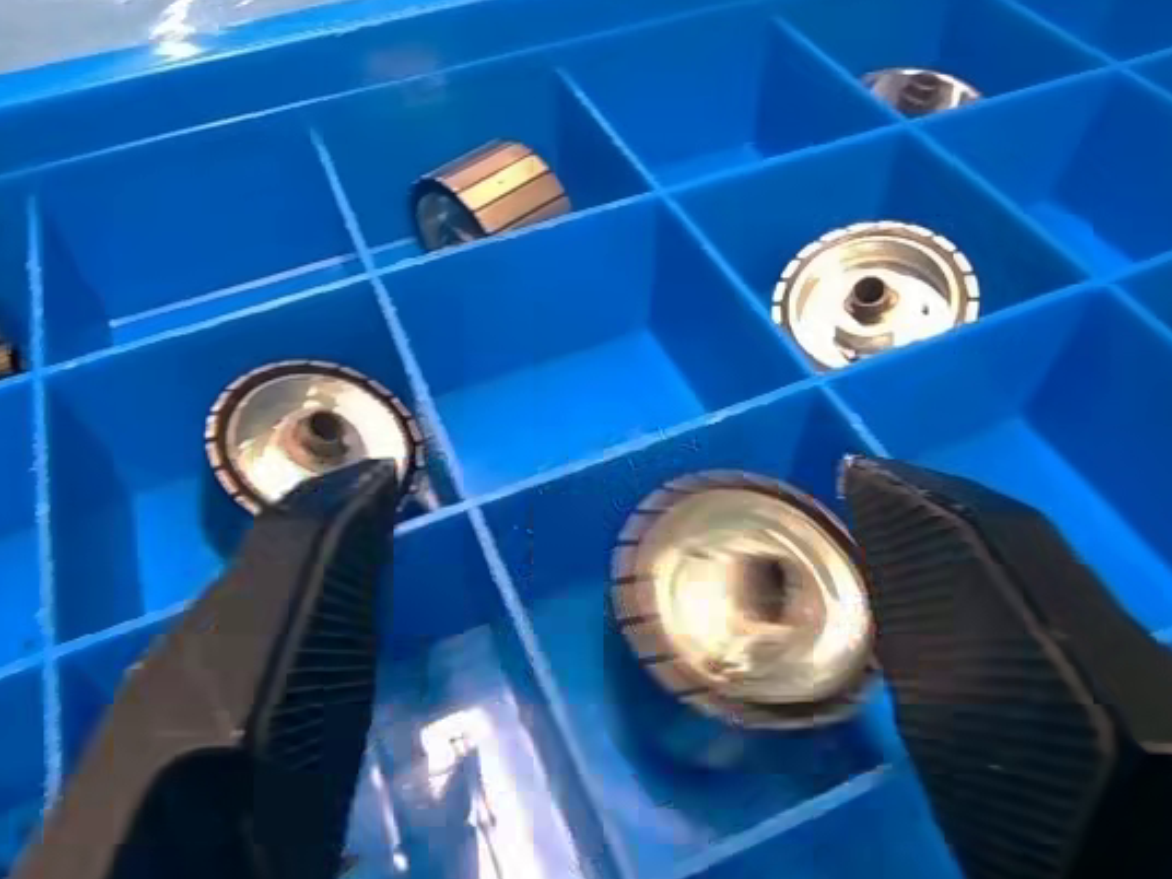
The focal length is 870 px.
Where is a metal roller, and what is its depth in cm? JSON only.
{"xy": [493, 191], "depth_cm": 16.9}
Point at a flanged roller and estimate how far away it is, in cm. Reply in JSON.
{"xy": [871, 289], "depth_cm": 15.9}
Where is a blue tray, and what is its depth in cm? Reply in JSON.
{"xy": [624, 340], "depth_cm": 18.4}
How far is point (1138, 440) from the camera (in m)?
0.150
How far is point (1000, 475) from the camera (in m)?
0.162
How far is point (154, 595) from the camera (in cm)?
14.6
